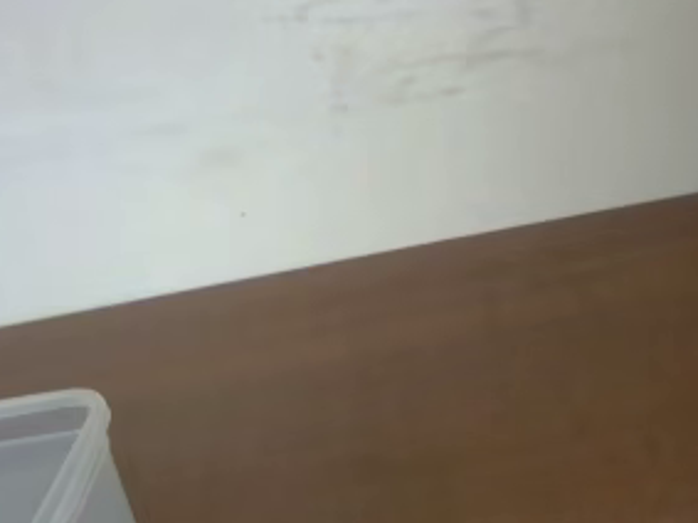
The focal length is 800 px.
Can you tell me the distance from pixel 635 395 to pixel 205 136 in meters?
0.358

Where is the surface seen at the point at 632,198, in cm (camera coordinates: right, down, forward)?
(22.8, -5.1, 62.1)

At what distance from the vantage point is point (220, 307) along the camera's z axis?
0.608 metres

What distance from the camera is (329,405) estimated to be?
453mm

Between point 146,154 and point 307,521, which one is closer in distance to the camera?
point 307,521

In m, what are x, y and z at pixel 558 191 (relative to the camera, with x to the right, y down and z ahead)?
(0.166, -0.055, 0.618)

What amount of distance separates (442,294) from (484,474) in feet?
0.643

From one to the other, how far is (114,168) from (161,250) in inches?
2.72

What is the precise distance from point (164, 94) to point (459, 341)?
0.275m

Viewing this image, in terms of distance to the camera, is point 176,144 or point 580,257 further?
point 176,144

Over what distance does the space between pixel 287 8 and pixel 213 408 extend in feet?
0.900

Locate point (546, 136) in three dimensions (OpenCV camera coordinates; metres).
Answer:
(0.151, -0.094, 0.600)

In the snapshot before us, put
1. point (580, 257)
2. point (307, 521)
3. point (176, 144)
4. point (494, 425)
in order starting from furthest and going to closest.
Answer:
1. point (176, 144)
2. point (580, 257)
3. point (494, 425)
4. point (307, 521)

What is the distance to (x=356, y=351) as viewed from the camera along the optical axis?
503 mm

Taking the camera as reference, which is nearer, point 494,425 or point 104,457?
point 104,457

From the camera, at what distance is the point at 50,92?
58.9cm

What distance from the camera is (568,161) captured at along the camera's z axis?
609 millimetres

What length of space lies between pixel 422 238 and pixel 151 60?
232 millimetres

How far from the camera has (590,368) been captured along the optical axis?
42.9 cm

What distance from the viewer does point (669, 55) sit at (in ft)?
1.887

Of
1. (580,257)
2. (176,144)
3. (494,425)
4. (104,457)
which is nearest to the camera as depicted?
(104,457)

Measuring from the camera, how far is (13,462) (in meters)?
0.321

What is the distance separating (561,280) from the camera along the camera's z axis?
53.2cm
